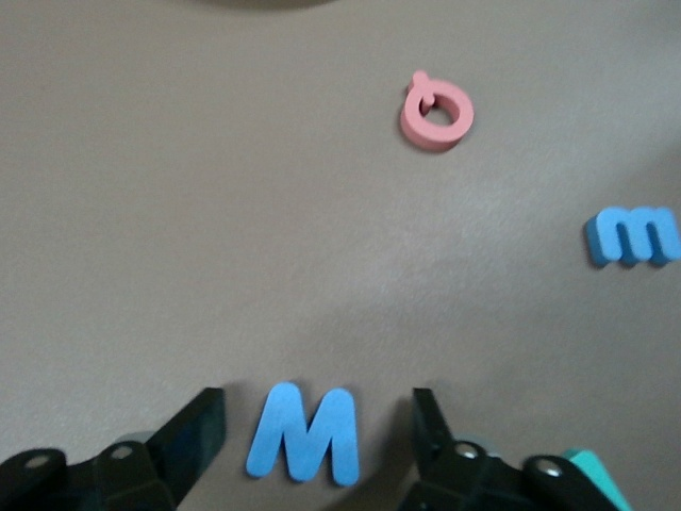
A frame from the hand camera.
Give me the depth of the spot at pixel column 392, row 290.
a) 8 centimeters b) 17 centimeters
b
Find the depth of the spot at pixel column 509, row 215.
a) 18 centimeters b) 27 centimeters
a
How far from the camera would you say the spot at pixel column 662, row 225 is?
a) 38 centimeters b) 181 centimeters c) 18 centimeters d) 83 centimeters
c
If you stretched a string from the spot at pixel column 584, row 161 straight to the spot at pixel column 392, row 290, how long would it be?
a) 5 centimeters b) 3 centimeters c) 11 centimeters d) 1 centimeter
c
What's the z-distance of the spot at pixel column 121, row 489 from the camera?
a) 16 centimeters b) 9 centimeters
b
